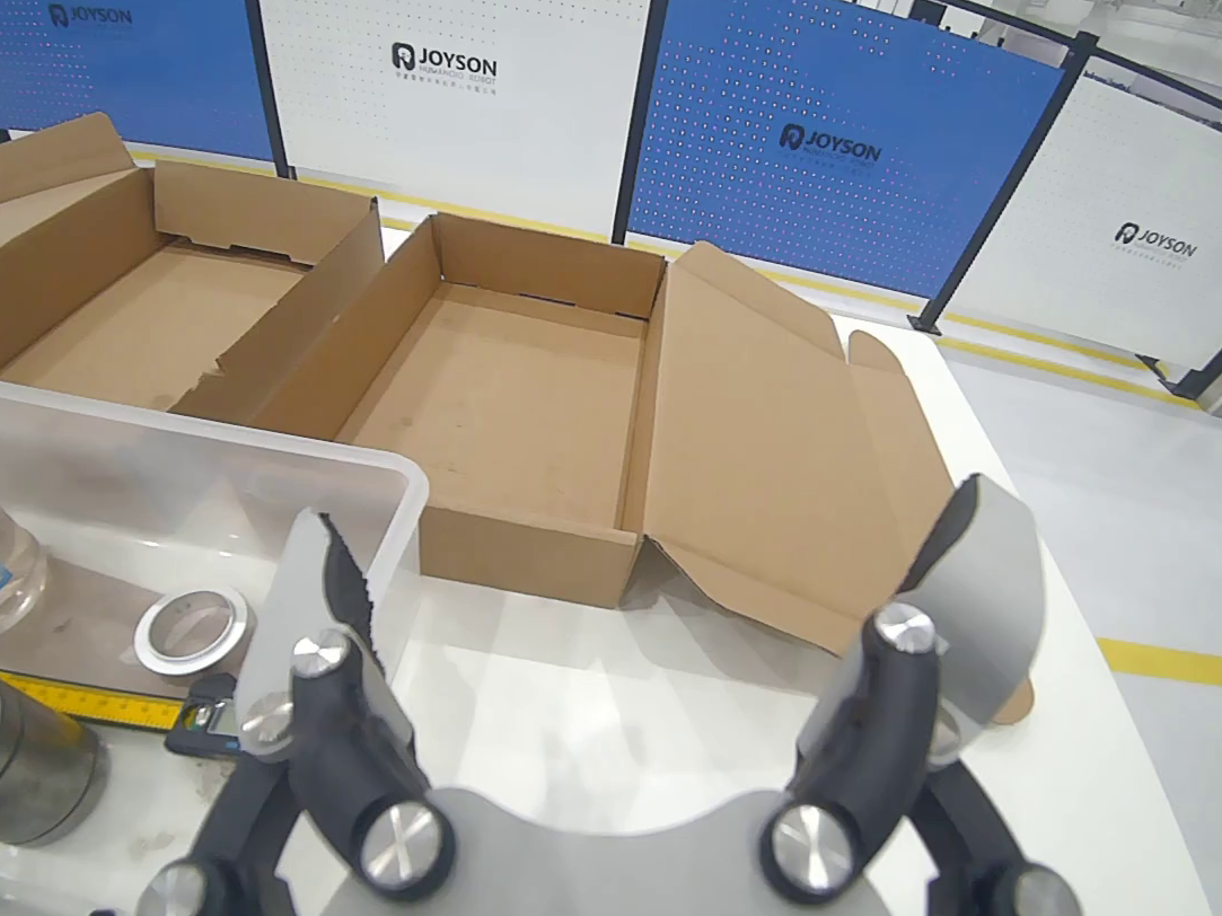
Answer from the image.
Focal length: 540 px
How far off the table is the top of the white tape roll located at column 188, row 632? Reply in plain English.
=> Its top is 0.018m up.
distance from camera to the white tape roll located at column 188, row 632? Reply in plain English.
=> I'd say 0.259m.
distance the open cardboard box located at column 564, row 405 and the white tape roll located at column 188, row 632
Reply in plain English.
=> approx 0.273m
